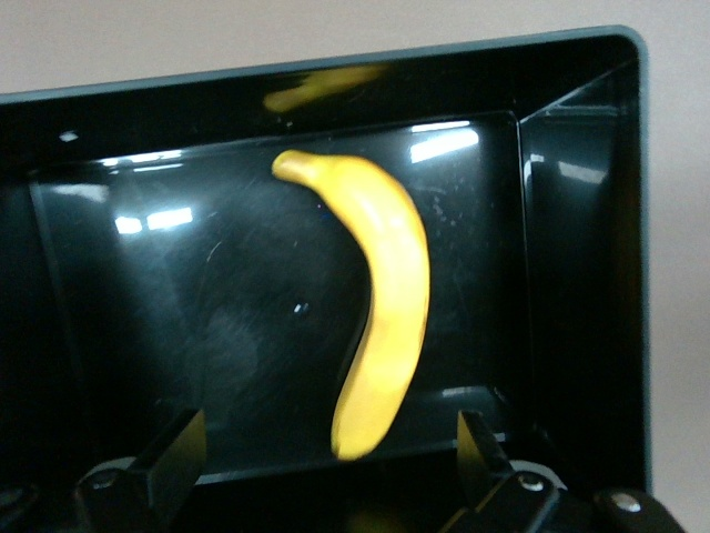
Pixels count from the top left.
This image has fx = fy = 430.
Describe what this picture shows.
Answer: A yellow banana, possibly a toy one, lies in a glossy black tray on a pale surface, with dark gripper jaws at the bottom edge of the view.
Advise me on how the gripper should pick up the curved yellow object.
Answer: Close the jaws gently across its middle, on either side of the curve, and lift it straight up.
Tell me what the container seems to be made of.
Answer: It seems to be made of smooth, shiny plastic.
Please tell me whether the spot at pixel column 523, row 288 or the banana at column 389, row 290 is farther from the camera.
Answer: spot at pixel column 523, row 288
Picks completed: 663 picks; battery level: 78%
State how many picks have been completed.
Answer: 663 picks have been completed.
